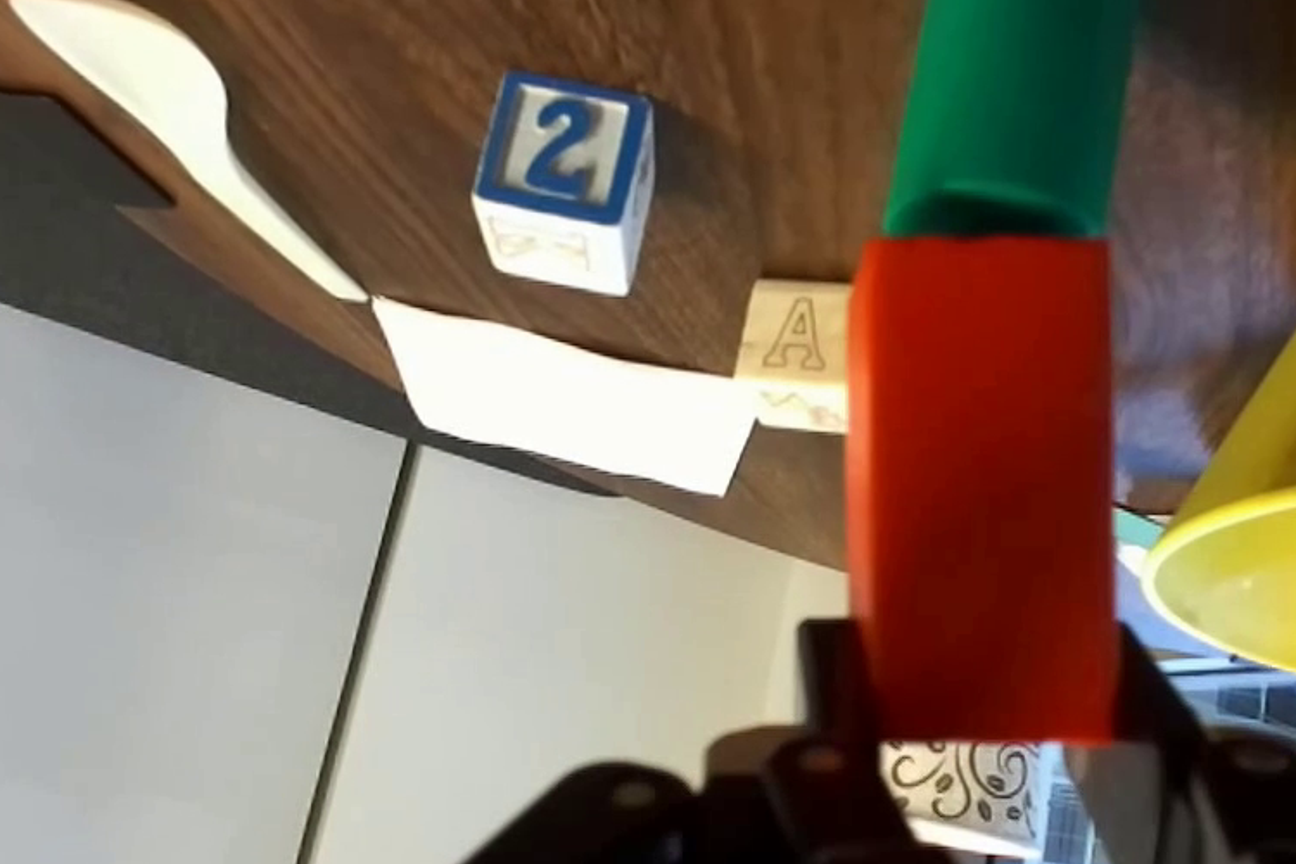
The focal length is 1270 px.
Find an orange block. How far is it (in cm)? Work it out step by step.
Pixel: (984, 465)
Opposite edges: (974, 240), (988, 741)
Size in the image = √((988 - 974)² + (741 - 240)²) = 501 px
Real size ≈ 5.9 cm
Depth = focal length · real size / size in the image = 1270 · 5.9 / 501 = 15.0 cm
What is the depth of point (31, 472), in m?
1.48
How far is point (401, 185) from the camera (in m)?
0.31
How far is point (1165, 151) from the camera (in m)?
0.24
